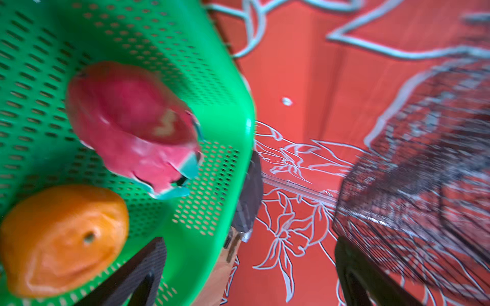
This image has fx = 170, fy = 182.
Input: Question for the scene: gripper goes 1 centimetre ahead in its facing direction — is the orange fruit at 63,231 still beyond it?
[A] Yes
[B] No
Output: [A]
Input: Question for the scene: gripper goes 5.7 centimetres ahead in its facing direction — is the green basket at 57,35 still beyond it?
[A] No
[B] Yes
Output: [B]
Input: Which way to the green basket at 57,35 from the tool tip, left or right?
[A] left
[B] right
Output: [A]
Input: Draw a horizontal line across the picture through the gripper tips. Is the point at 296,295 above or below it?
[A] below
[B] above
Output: [A]
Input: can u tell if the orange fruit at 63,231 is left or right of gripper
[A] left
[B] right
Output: [A]
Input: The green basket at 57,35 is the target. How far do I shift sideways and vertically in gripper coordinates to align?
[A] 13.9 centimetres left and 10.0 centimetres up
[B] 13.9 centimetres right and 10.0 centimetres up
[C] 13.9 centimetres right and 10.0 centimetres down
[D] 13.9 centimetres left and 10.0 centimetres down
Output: [A]
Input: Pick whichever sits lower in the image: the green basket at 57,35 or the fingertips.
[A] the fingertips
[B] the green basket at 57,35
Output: [A]
